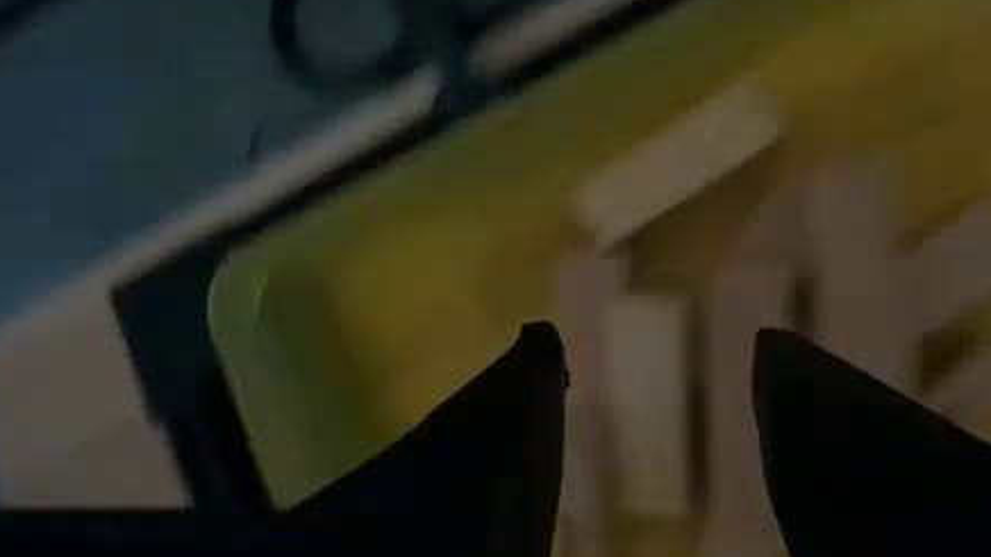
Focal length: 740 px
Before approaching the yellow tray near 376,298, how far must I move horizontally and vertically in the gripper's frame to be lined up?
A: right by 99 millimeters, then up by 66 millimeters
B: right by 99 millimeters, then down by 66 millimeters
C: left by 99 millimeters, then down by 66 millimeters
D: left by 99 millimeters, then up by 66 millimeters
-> C
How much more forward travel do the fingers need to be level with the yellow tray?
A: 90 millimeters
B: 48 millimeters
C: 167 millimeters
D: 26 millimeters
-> C
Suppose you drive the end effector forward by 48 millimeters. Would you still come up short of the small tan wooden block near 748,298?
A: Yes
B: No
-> A
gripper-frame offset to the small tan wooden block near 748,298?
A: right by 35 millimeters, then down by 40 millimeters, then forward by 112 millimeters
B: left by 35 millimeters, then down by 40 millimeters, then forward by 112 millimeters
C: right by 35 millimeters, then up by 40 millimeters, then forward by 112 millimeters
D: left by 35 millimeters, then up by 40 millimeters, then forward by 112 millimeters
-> A
